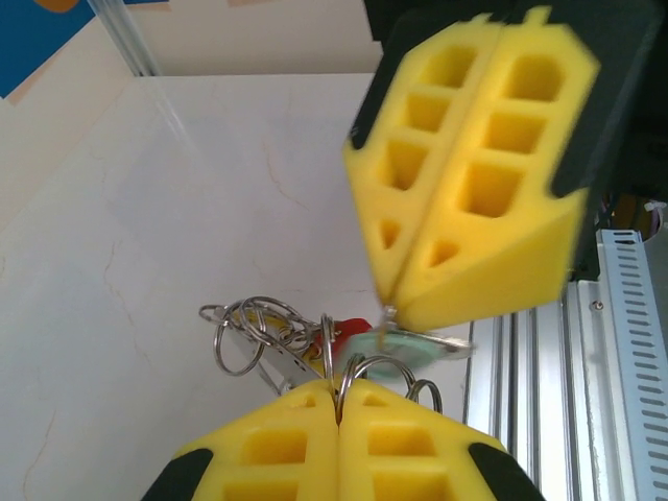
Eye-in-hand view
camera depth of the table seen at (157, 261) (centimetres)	54.7
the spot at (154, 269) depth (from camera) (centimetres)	53.9
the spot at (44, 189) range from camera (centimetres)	67.8
